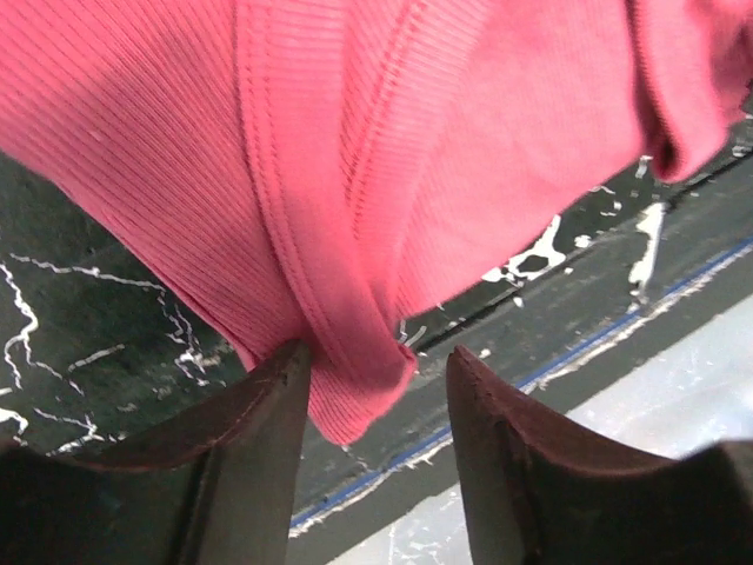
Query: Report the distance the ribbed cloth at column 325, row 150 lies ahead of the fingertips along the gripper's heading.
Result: 9 millimeters
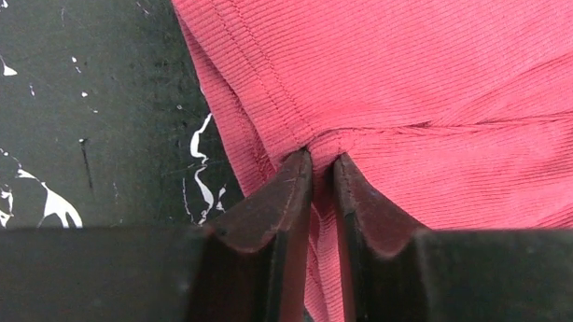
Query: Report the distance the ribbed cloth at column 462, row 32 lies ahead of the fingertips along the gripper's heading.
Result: 25 millimeters
